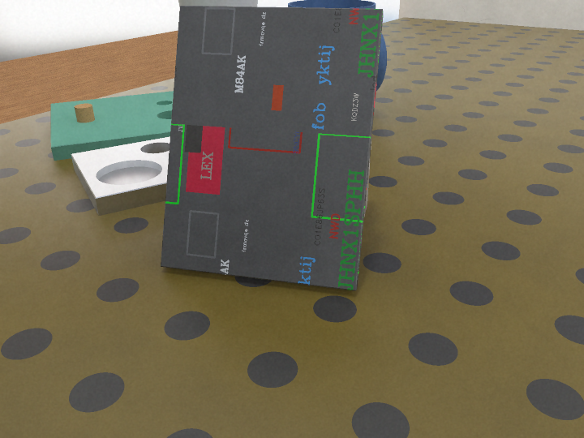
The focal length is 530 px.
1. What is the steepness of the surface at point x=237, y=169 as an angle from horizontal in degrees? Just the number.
65
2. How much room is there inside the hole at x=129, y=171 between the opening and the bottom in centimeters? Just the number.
0.5
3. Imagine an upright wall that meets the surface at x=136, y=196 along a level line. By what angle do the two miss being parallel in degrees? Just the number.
0
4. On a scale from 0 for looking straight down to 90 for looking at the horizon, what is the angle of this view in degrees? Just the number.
62
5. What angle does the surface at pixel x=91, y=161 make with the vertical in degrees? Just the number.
90
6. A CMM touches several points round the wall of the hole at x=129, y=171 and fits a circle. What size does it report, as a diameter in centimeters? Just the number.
4.1
